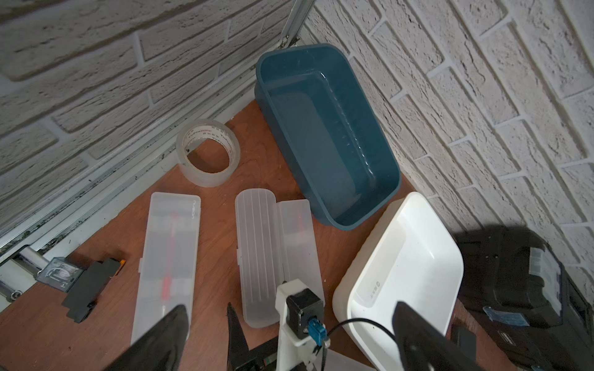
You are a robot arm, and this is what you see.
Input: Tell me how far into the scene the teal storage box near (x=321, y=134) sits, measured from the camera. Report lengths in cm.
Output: 50.0 cm.
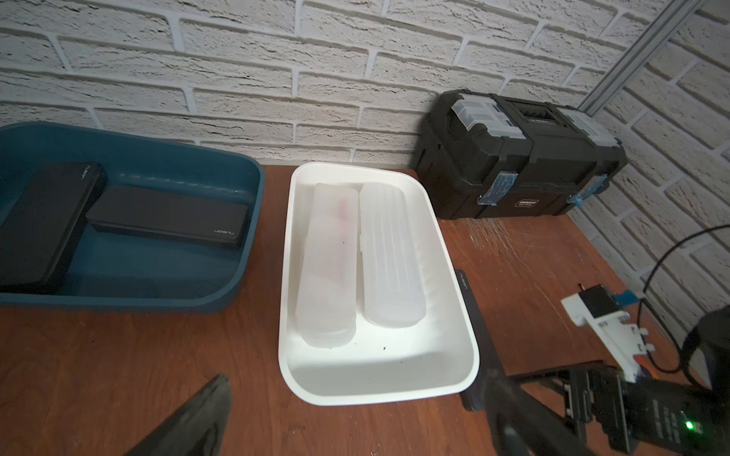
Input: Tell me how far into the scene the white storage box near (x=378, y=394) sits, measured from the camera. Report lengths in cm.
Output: 27.2 cm.
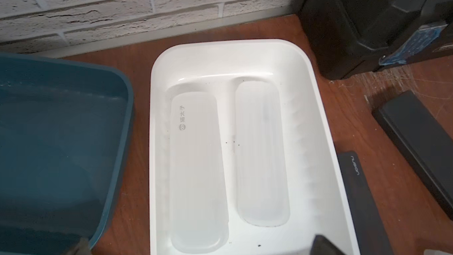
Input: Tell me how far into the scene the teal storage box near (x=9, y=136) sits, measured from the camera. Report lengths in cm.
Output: 37.9 cm.
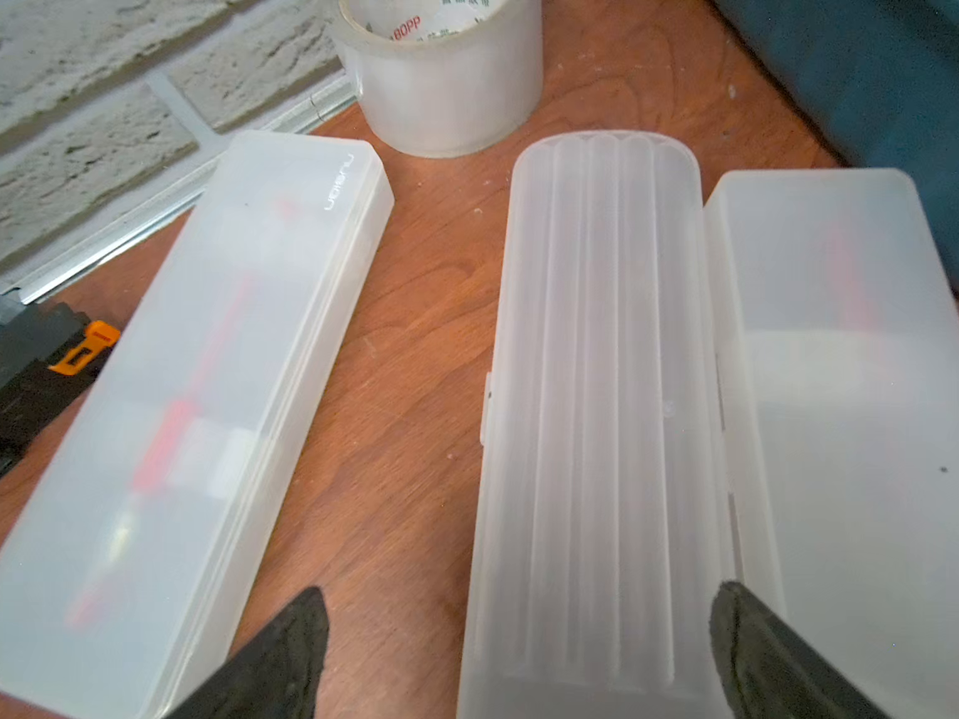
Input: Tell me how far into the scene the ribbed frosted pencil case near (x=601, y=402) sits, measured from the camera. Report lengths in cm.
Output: 14.4 cm.
